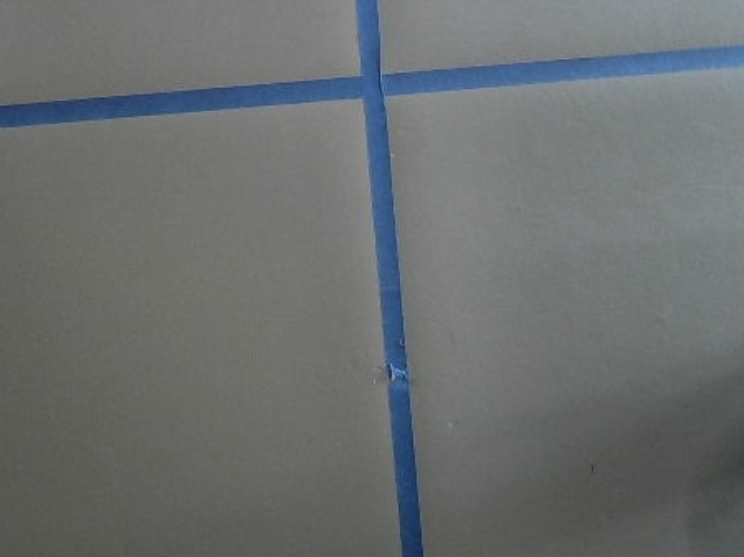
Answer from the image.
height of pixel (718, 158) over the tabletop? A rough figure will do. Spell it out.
Zero centimetres
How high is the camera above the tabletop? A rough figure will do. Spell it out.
Thirty-five centimetres
